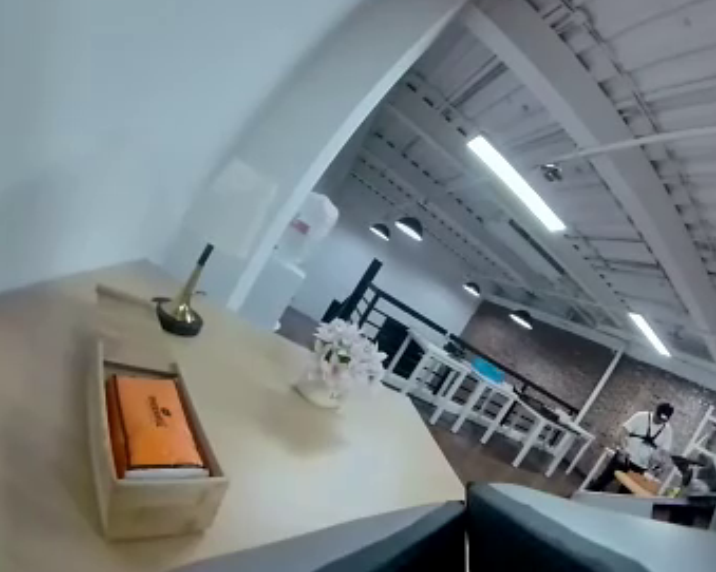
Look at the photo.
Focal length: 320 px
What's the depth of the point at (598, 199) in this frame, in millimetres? 2542 mm
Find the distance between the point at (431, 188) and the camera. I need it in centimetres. 493.7 cm
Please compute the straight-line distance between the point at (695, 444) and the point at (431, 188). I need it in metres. 5.428 m
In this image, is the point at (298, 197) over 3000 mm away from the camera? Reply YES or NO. NO
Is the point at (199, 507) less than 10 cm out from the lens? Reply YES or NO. NO
